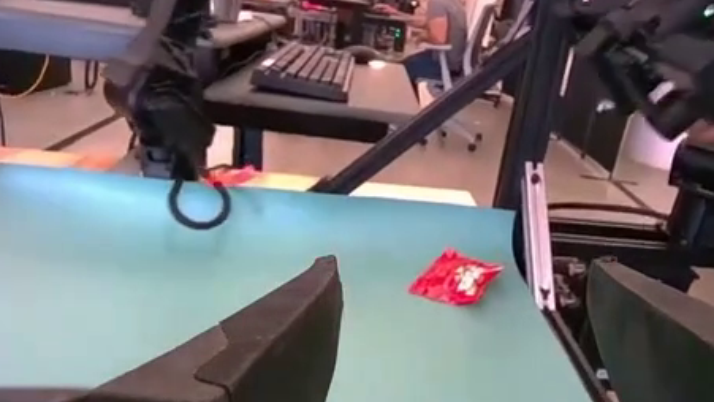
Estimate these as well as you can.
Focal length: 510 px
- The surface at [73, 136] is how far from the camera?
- ~126.3 in
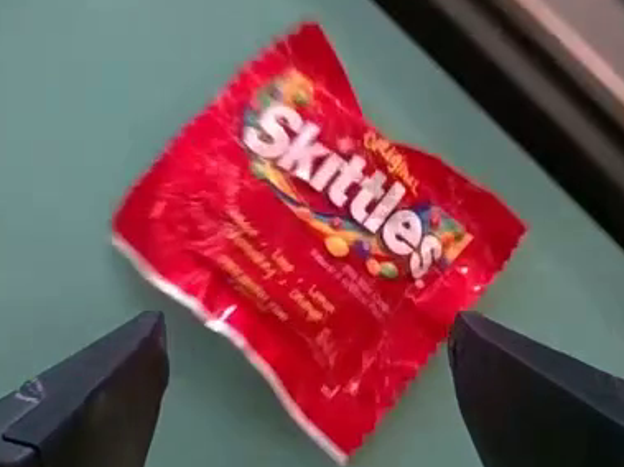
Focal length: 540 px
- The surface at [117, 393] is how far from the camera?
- ~3.0 in
